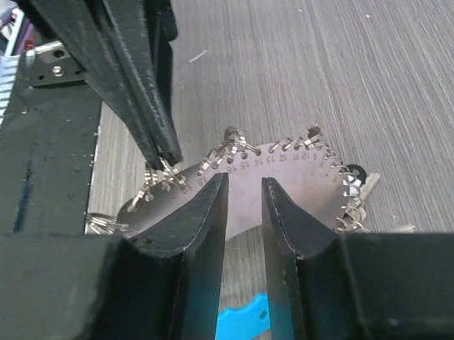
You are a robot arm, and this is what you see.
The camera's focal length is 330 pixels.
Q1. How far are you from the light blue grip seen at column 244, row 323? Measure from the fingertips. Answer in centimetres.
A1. About 10.5 cm from the light blue grip seen at column 244, row 323.

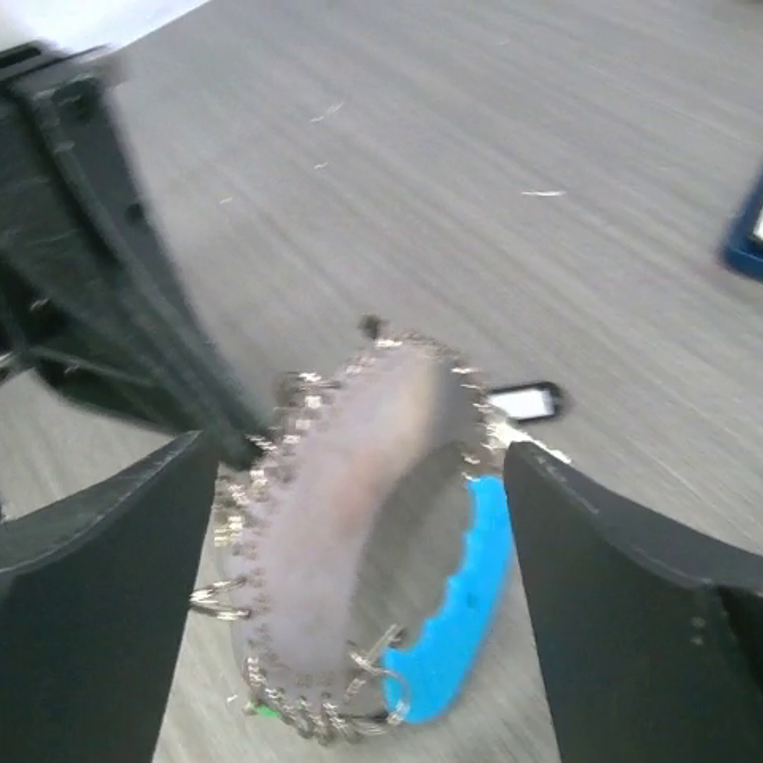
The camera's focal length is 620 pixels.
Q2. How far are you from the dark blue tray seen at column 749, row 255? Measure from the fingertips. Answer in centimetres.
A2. About 28.4 cm from the dark blue tray seen at column 749, row 255.

